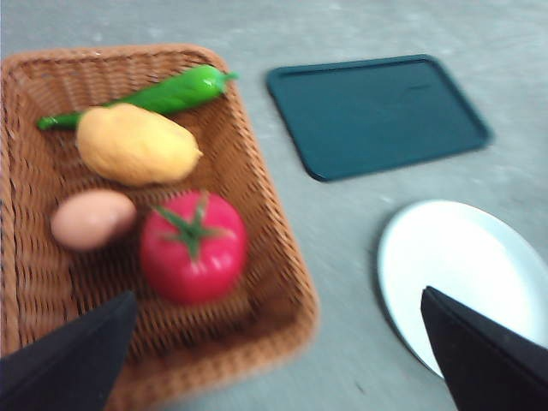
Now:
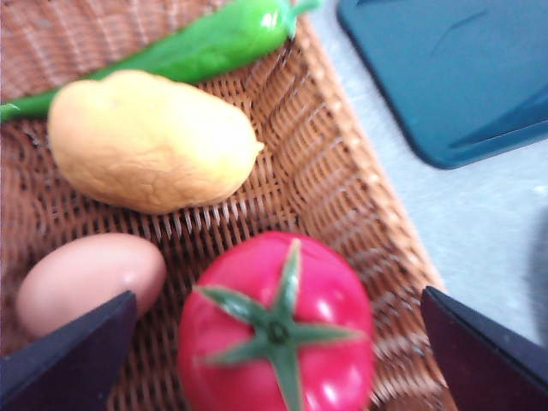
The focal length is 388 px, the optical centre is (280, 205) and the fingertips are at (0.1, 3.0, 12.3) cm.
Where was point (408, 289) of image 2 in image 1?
[272, 231]
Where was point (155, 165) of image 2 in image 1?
[136, 153]
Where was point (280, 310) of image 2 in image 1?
[193, 223]
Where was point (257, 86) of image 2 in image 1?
[206, 122]
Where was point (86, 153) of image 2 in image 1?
[99, 145]
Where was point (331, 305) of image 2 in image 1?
[221, 224]
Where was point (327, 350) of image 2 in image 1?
[215, 242]
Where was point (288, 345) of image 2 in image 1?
[195, 238]
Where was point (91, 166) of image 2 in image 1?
[101, 152]
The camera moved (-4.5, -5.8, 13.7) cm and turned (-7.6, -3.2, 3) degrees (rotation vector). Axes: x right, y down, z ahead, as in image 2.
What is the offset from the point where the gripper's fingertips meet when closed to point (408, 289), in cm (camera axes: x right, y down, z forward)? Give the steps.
Same point in image 1: (272, 231)
Lens distortion: small
Without the rotation = (272, 231) rotated by (7.6, 3.2, -3) degrees = (294, 179)
Shift in x = 294 − 408 = -114 px
Pixels from centre = 294 − 280 = 14 px
Depth = (focal length × move right − pixels from centre × move ahead) / shift = (388 × (-4.5) − 14 × 13.7) / (-114) = (-1746 − 191.8) / (-114) = -1937.8 / (-114) = 17.0 cm
Right of the camera = (x − centre x) × depth / focal length = (408 − 280) × 17.0 / 388 = 5.6 cm
Down from the camera = (y − centre y) × depth / focal length = (289 − 205) × 17.0 / 388 = 3.7 cm
Offset = (right, down, depth) − fingertips = (5.6, 3.7, 17.0) − (0.1, 3.0, 12.3) = (5.5, 0.7, 4.7) cm
Would the fingertips close on that exact spot? no
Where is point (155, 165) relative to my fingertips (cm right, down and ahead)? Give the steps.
Same point in image 1: (136, 153)
Lens distortion: small
Without the rotation = (136, 153) rotated by (7.6, 3.2, -3) degrees = (153, 108)
Shift in y = 108 − 165 = -57 px
Pixels from centre = 108 − 205 = -97 px
Depth = (focal length × move down − pixels from centre × move ahead) / shift = (388 × (-5.8) − (-97) × 13.7) / (-57) = (-2250.4 − (-1328.9)) / (-57) = -921.5 / (-57) = 16.2 cm
Right of the camera = (x − centre x) × depth / focal length = (155 − 280) × 16.2 / 388 = -5.2 cm
Down from the camera = (y − centre y) × depth / focal length = (165 − 205) × 16.2 / 388 = -1.7 cm
Offset = (right, down, depth) − fingertips = (-5.2, -1.7, 16.2) − (0.1, 3.0, 12.3) = (-5.3, -4.7, 3.9) cm
Would the fingertips close on that exact spot? no
